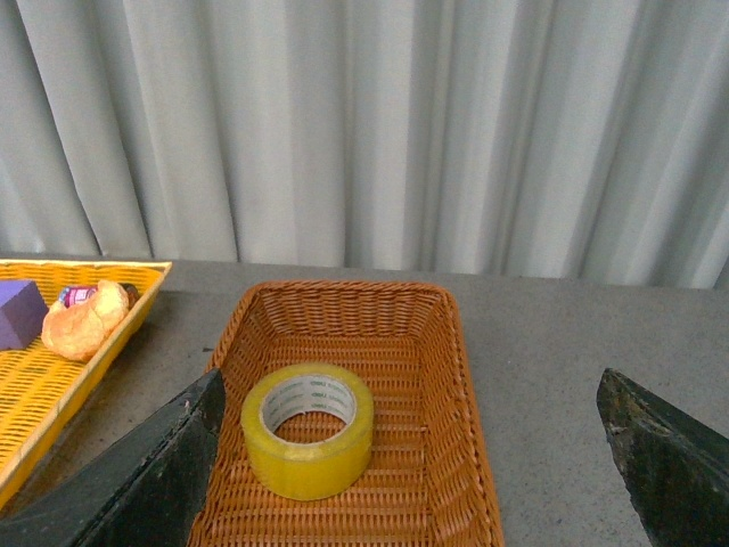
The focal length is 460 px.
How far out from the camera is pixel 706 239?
643 millimetres

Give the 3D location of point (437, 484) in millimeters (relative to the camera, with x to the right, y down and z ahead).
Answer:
(59, 167, 366)

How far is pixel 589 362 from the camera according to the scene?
20.73 inches

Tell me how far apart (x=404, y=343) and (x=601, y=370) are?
227 millimetres

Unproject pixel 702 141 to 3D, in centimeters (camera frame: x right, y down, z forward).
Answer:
(43.6, -17.7, 58.1)

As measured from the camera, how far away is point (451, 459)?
364mm

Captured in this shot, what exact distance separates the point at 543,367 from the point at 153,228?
2.013 feet

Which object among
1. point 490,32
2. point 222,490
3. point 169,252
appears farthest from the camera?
point 169,252

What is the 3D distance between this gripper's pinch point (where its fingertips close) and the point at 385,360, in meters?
0.42

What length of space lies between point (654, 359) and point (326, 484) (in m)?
0.42

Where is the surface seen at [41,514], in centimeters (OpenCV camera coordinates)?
(-4.5, 3.3, 6.2)

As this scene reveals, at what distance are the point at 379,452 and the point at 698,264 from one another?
570 mm

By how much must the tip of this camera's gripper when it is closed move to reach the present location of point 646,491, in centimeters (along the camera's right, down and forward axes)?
(4.4, 1.7, -1.8)

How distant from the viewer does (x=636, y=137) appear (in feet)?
2.03

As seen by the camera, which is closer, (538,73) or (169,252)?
(538,73)

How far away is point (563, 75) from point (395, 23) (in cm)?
22.6

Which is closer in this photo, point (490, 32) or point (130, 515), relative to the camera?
point (130, 515)

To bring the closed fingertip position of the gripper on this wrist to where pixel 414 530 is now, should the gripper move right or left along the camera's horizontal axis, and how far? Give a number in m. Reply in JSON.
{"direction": "right", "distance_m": 0.030}

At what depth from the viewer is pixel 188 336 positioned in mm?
569

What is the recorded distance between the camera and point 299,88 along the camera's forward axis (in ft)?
1.89

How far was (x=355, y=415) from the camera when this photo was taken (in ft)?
1.23

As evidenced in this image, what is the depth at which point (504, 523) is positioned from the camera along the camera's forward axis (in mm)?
357

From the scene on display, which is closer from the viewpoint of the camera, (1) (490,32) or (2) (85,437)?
(2) (85,437)

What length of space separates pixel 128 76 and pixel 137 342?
0.35 m

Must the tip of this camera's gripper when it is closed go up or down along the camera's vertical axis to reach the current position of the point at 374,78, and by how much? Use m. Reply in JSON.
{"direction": "up", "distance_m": 0.283}

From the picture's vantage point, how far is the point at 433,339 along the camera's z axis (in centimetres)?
50.3

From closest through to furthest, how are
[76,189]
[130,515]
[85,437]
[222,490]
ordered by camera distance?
[130,515] → [222,490] → [85,437] → [76,189]
